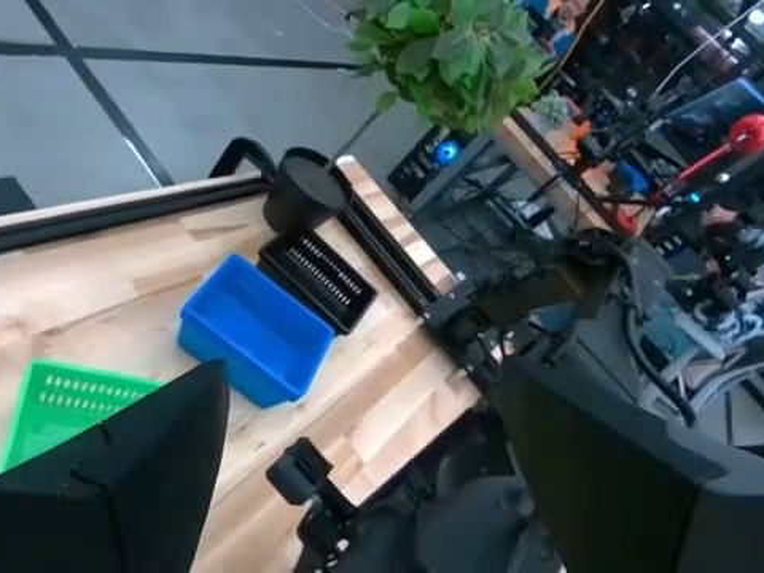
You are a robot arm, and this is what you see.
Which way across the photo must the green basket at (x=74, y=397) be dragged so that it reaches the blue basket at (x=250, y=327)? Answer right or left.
right
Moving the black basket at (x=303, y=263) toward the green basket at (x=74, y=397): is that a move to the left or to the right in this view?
left
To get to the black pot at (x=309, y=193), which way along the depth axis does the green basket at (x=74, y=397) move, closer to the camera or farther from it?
farther
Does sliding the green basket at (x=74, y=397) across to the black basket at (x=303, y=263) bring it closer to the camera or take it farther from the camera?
farther
